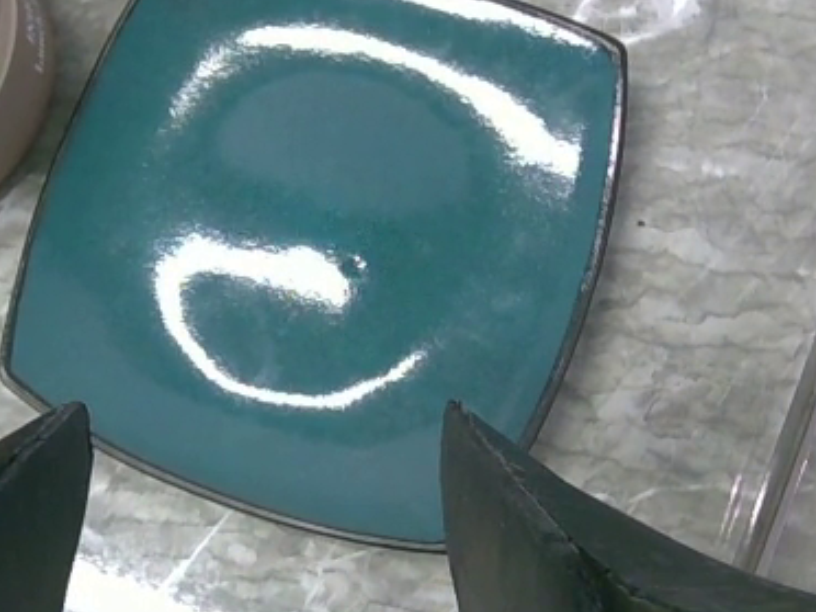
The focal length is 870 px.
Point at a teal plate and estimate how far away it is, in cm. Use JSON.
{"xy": [325, 209], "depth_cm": 29.0}
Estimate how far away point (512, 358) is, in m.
0.264
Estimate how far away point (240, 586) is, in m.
0.288
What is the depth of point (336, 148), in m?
0.292
